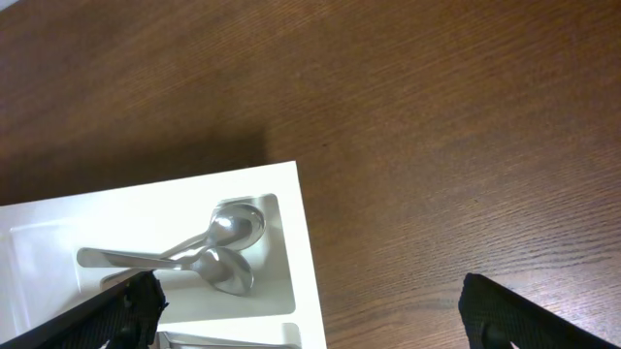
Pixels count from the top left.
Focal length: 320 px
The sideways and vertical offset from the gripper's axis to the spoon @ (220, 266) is 7.7 centimetres left and 11.8 centimetres down.
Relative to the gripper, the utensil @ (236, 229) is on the left.
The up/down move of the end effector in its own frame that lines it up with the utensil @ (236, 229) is 8.6 centimetres down.
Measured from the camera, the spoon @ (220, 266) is 27.7 centimetres away.
